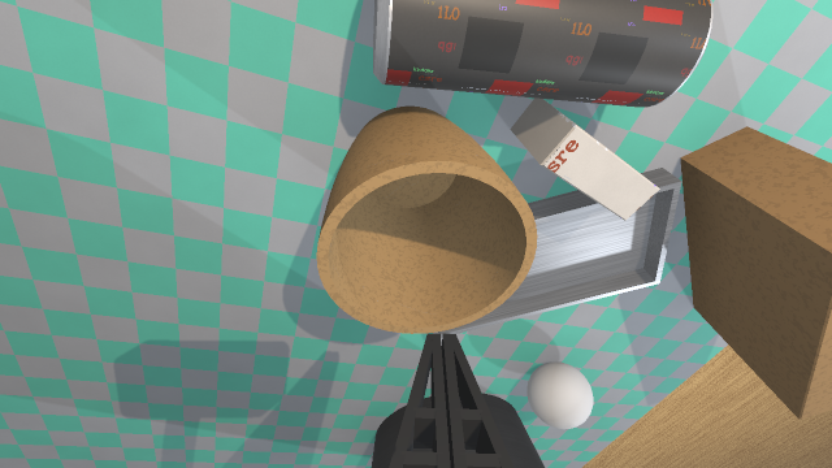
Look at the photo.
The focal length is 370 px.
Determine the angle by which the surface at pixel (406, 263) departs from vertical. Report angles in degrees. 6
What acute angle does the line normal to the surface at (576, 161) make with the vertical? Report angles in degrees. 0
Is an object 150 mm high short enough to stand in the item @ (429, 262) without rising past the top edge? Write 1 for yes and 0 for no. 0
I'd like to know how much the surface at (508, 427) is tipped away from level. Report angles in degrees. 81
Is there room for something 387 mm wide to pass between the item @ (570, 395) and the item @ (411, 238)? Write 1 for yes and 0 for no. 0
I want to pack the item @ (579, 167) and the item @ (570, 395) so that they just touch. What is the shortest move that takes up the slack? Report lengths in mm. 179
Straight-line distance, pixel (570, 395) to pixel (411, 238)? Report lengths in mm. 213
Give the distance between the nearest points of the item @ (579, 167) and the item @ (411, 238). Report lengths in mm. 20
